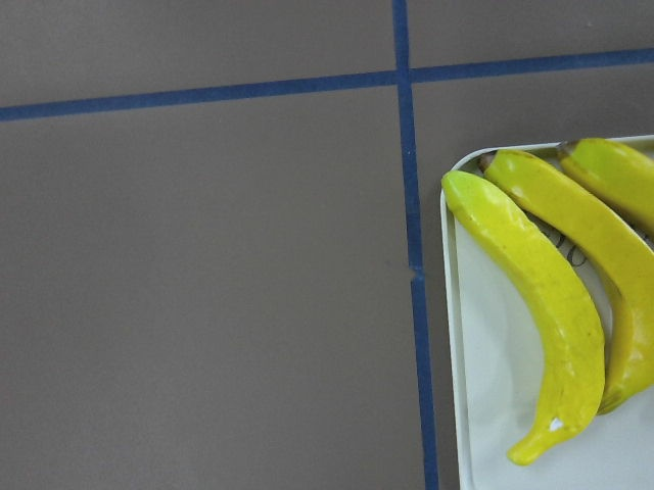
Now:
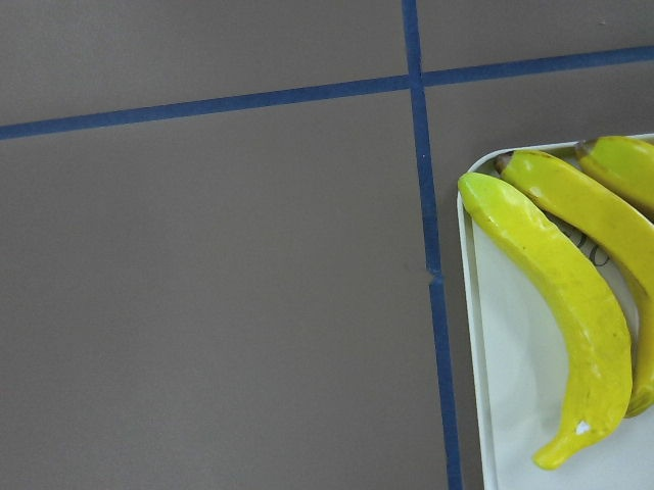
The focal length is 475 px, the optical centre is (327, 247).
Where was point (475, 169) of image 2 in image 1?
[459, 168]
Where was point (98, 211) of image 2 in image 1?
[79, 199]
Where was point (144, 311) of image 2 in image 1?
[124, 301]
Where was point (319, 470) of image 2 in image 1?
[297, 462]
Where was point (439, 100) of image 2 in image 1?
[426, 97]
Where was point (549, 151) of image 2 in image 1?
[531, 151]
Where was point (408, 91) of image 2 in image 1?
[395, 87]
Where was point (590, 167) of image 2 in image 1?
[570, 169]
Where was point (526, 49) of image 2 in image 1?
[513, 49]
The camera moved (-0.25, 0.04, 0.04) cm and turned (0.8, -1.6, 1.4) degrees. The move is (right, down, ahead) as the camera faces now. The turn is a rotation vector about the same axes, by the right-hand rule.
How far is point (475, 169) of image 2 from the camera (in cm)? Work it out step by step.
Match in image 1: (459, 168)
Lens distortion: small
With the camera's turn undone = (459, 168) rotated by (-0.8, 1.6, -1.4) degrees = (471, 171)
Disparity in x = 471 - 475 = -4 px, too small to triangulate
Depth by eye: about 31.8 cm
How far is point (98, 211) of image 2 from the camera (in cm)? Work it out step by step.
Match in image 1: (79, 199)
Lens distortion: small
With the camera's turn undone = (79, 199) rotated by (-0.8, 1.6, -1.4) degrees = (95, 212)
Disparity in x = 95 - 98 = -3 px, too small to triangulate
Depth by eye: about 34.7 cm
